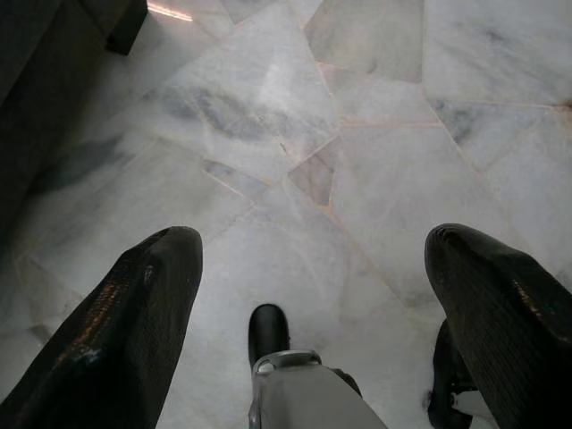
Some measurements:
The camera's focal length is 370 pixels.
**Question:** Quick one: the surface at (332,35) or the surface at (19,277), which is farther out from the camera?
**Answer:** The surface at (332,35).

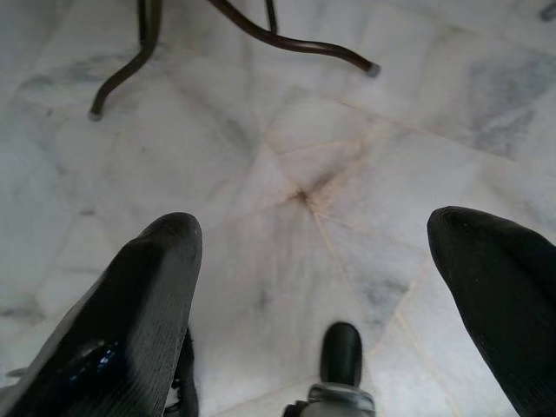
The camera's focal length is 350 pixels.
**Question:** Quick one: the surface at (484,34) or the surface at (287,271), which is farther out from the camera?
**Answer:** The surface at (484,34).

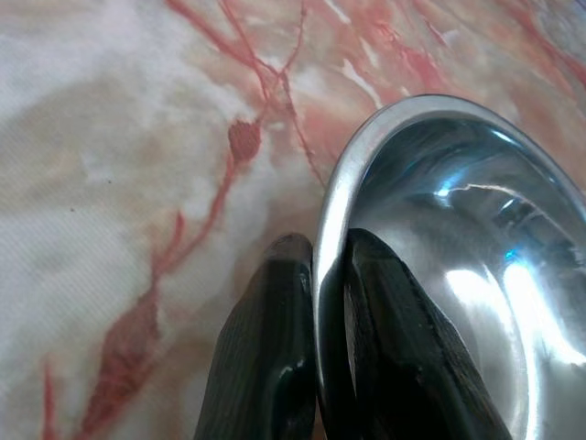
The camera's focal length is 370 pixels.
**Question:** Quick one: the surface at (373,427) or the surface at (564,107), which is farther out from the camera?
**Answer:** The surface at (564,107).

